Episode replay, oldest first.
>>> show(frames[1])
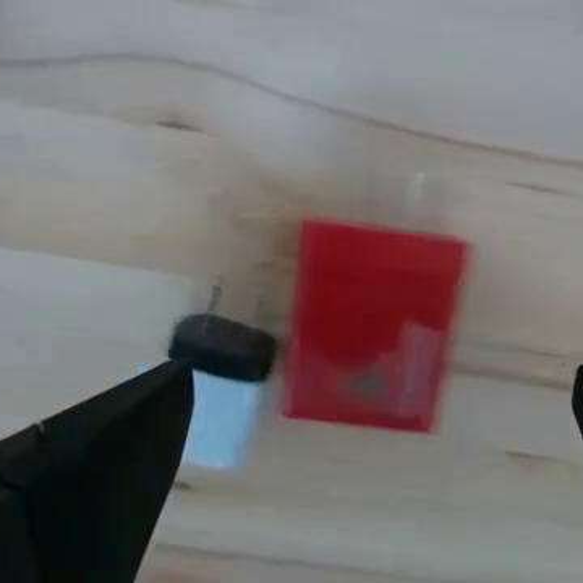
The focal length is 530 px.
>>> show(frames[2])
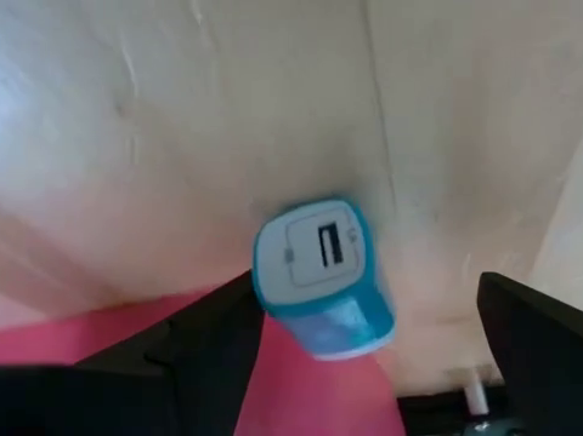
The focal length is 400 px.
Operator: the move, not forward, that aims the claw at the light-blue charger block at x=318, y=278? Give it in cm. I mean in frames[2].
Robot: left 1.4 / up 1.4
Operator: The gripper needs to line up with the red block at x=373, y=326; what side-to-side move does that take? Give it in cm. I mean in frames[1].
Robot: left 0.1
